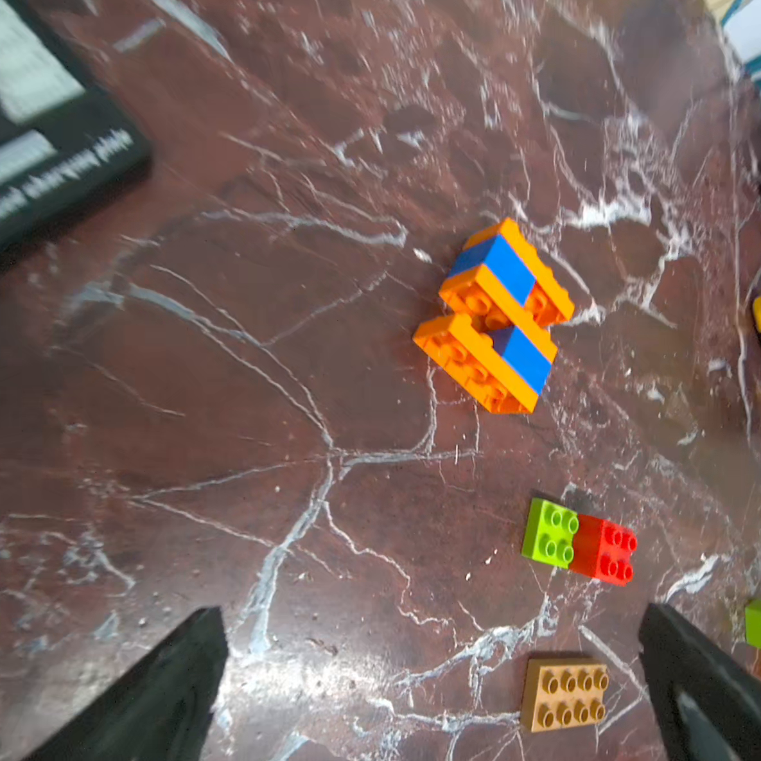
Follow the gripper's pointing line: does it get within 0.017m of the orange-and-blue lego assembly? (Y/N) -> N.
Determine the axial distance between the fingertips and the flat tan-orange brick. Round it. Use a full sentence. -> Only counting the approach direction, the flat tan-orange brick is forward of the fingertip plane by 0.09m.
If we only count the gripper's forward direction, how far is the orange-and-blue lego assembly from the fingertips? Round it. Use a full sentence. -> Counting only the direction the gripper points, the orange-and-blue lego assembly is ahead of the jaw tips by 0.15m.
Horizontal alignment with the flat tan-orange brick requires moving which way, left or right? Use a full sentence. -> Relative to my fingers, the flat tan-orange brick is on my right.
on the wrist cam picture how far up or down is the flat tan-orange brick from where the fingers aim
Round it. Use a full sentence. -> In the gripper's frame, the flat tan-orange brick sits relative to its pointing line, up or down, at 0.18m down.
